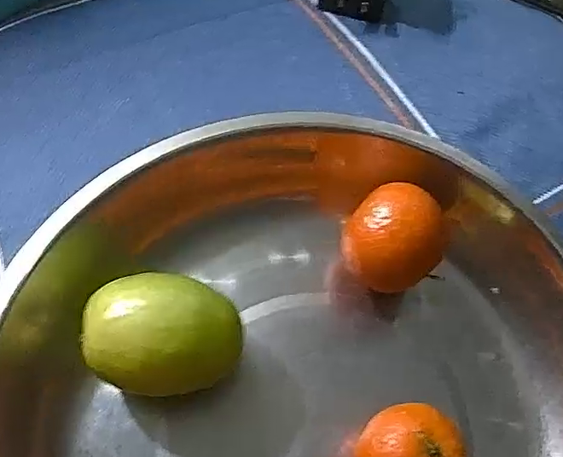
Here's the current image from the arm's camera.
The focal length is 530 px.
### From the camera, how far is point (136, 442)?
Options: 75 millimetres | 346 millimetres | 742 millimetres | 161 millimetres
161 millimetres

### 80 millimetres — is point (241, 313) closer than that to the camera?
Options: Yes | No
No

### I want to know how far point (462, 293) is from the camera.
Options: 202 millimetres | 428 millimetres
202 millimetres

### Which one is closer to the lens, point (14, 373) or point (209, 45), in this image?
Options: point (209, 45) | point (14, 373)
point (14, 373)

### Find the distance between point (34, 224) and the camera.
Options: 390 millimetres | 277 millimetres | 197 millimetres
197 millimetres

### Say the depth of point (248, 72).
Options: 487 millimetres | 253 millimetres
253 millimetres

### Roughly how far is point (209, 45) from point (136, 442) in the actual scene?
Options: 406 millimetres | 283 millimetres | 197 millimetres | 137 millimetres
197 millimetres

